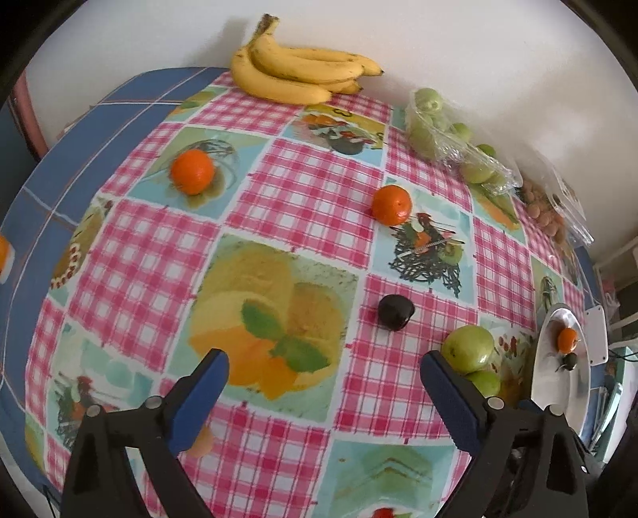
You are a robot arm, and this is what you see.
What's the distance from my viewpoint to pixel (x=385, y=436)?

150 mm.

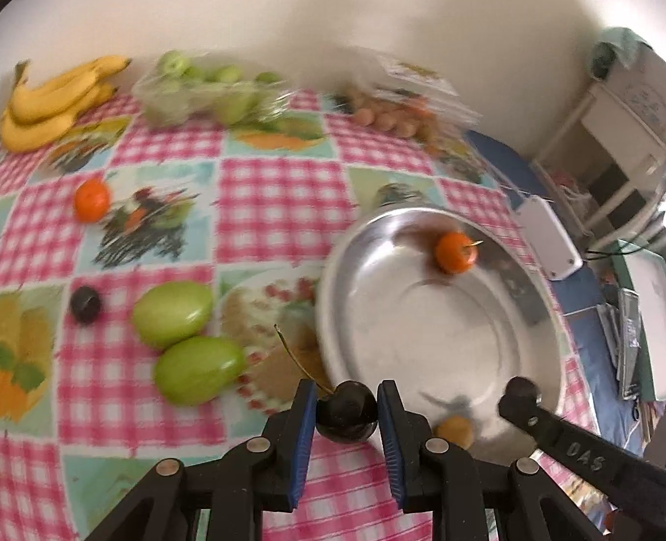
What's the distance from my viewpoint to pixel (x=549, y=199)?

469 mm.

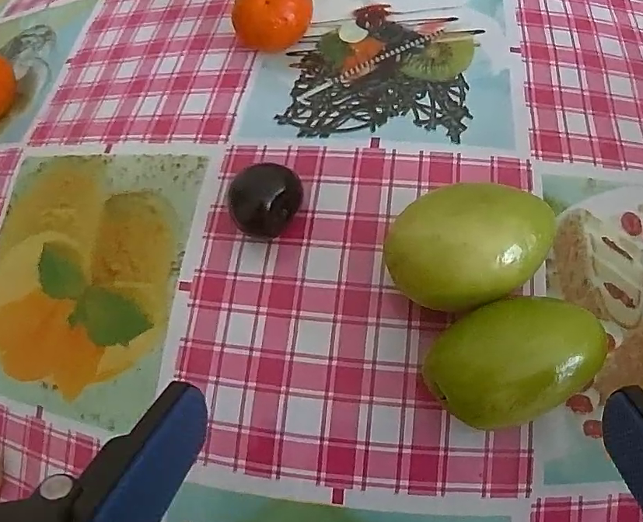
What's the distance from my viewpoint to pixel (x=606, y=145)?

168 mm.

